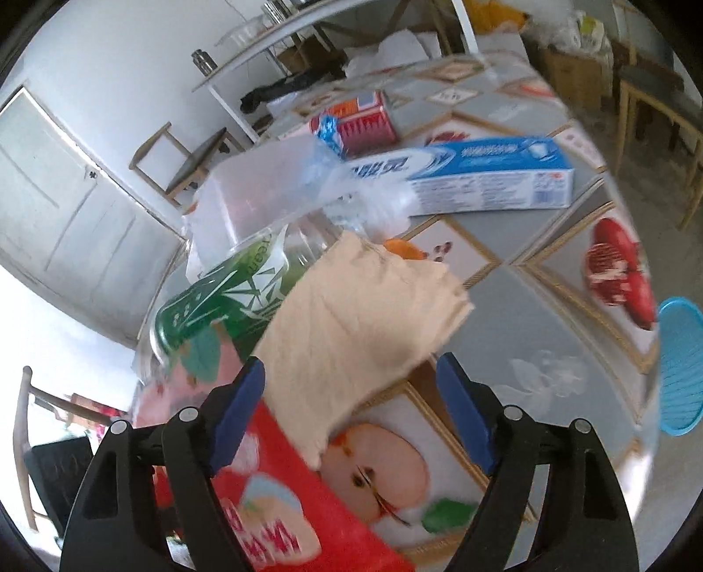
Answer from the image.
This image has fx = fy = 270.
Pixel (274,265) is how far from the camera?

6.6 in

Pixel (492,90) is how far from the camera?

10.2 in

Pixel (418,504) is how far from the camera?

4.3 in

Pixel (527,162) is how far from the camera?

5.4 in

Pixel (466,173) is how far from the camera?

6.2 in

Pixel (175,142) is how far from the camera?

48.6 in

